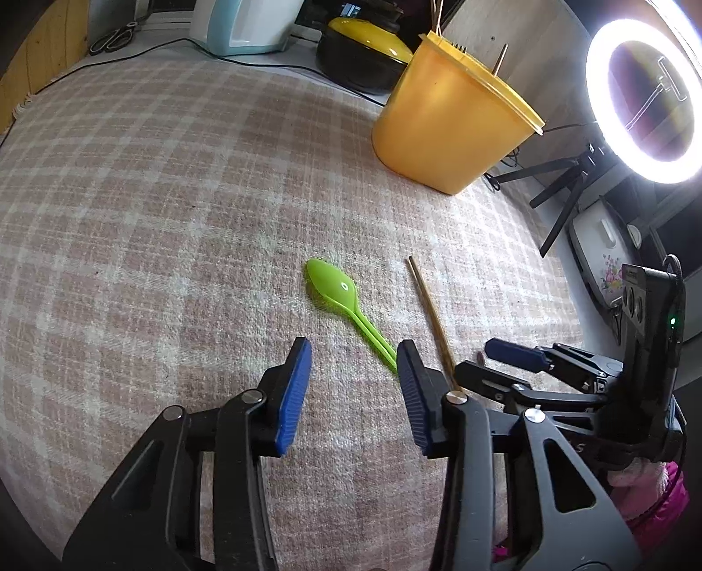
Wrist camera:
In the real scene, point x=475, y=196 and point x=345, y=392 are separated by 303 millimetres, point to point.
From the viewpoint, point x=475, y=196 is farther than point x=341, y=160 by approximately 91 millimetres.
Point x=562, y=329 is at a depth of 299 millimetres.
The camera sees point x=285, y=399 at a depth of 76 millimetres.
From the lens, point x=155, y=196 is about 143 millimetres away.
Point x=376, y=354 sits 168 millimetres from the camera.
